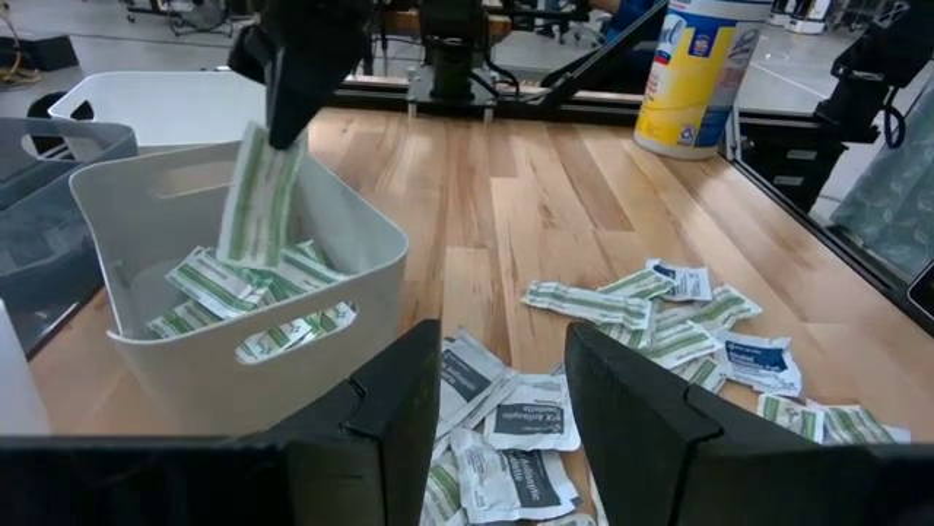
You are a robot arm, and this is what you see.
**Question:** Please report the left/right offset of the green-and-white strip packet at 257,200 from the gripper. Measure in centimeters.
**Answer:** left 15

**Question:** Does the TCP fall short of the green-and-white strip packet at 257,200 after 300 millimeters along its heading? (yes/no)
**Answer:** no

